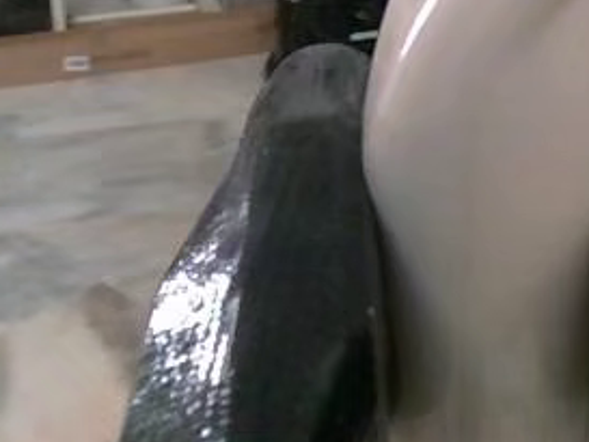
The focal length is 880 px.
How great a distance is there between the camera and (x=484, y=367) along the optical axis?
0.240 ft

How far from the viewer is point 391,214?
6.6 cm

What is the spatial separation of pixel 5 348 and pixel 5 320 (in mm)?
57

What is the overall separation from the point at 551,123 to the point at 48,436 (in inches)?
43.37

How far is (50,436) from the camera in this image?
108.9cm

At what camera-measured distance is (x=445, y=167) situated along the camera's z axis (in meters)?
0.06

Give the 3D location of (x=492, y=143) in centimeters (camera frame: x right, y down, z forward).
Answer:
(1.4, -0.5, 5.9)

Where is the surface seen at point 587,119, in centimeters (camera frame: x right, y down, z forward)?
(2.1, -0.7, 5.9)

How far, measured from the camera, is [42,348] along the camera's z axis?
120.4 cm

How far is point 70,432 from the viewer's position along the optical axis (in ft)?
3.58

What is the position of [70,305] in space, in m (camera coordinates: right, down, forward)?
(-0.306, 0.110, 1.270)

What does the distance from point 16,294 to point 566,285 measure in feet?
4.24

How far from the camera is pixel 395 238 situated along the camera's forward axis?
0.07 metres

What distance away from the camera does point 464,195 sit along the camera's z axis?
0.06m

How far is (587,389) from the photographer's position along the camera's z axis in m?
0.08
